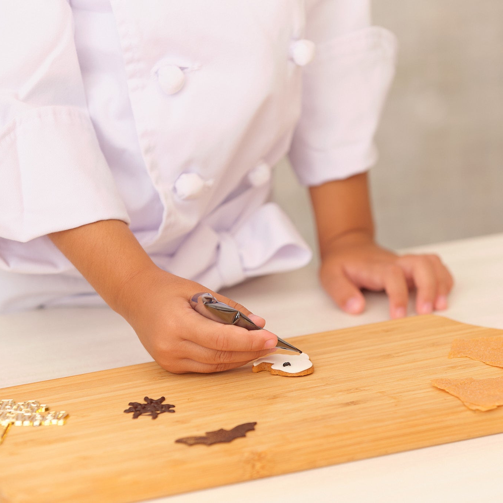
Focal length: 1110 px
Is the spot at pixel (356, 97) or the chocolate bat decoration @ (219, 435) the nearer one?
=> The chocolate bat decoration @ (219, 435).
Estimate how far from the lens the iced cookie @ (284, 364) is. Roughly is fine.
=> 92 cm.
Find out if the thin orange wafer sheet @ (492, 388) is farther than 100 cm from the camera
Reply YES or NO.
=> NO.
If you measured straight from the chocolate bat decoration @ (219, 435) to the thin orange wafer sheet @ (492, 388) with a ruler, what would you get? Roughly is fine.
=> 22 cm.
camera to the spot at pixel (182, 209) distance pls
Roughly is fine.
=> 109 cm.
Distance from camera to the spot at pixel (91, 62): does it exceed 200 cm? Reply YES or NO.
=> NO.
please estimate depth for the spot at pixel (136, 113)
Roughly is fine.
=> 102 cm.
